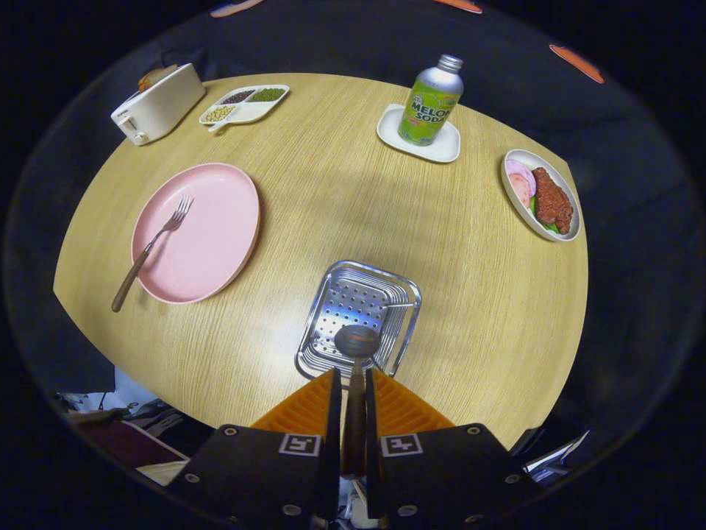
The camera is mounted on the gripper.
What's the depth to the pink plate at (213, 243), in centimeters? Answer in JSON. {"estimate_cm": 26.3}
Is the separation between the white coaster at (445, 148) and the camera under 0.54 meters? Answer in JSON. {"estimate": true}
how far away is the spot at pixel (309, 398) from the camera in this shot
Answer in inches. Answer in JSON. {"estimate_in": 4.0}
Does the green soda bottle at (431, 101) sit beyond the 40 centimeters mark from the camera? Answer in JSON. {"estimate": false}
